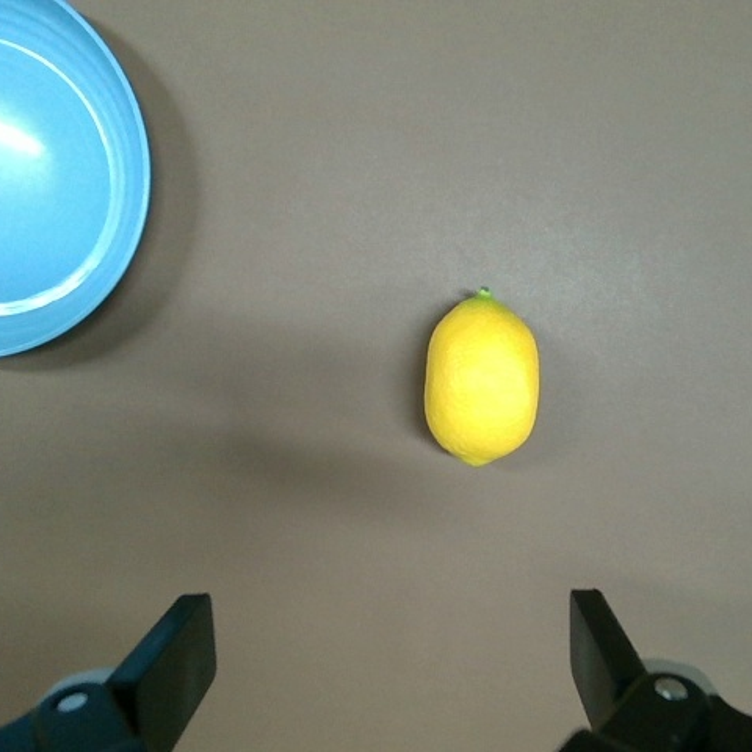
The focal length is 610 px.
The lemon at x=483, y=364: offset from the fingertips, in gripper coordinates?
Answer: 3.7 centimeters right; 5.1 centimeters up; 13.6 centimeters forward
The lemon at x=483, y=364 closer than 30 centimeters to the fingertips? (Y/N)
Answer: Y
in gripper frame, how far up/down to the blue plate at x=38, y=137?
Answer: 16.9 centimeters up
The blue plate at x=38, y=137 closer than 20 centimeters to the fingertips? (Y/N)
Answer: N
